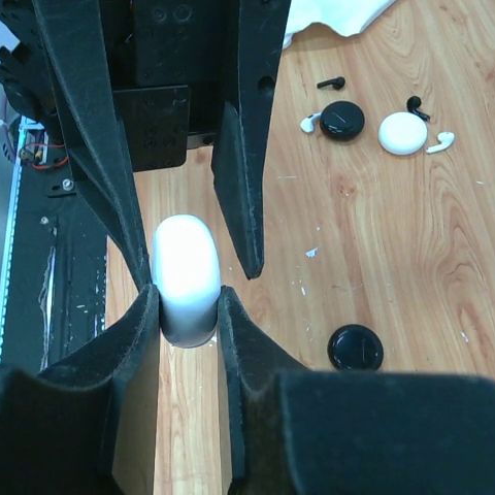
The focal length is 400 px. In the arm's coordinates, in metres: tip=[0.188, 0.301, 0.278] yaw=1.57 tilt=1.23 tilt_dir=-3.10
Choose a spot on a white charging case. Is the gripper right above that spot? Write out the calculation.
White charging case: pixel (184, 262)
Spot straight below the gripper: (192, 297)
Gap right in the picture ≈ 0.001 m
Gap up in the picture ≈ 0.007 m
Picture right, in the arm's axes = (cos(yaw), sin(yaw)) = (cos(1.57), sin(1.57)) = (0.001, 1.000)
Picture up, in the arm's axes = (-sin(yaw), cos(yaw)) = (-1.000, 0.001)
Move = gap right · picture right + gap up · picture up = 0.001 · (0.001, 1.000) + 0.007 · (-1.000, 0.001) = (-0.007, 0.001) m
Target = tip + move = (0.188, 0.301) + (-0.007, 0.001) = (0.181, 0.302) m
Distance to move = √((-0.007)² + 0.001²) = 0.007 m
Lined up (within 0.02 m)? 0.007 < 0.02, so yes
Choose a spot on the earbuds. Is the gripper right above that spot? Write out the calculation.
Earbuds: pixel (442, 136)
Spot straight below the gripper: (192, 297)
Gap right in the picture ≈ 0.232 m
Gap up in the picture ≈ 0.230 m
Picture right, in the arm's axes = (cos(yaw), sin(yaw)) = (cos(1.57), sin(1.57)) = (0.001, 1.000)
Picture up, in the arm's axes = (-sin(yaw), cos(yaw)) = (-1.000, 0.001)
Move = gap right · picture right + gap up · picture up = 0.232 · (0.001, 1.000) + 0.230 · (-1.000, 0.001) = (-0.230, 0.232) m
Target = tip + move = (0.188, 0.301) + (-0.230, 0.232) = (-0.042, 0.533) m
Distance to move = √((-0.230)² + 0.232²) = 0.327 m
Lined up (within 0.02 m)? 0.327 ≥ 0.02, so no
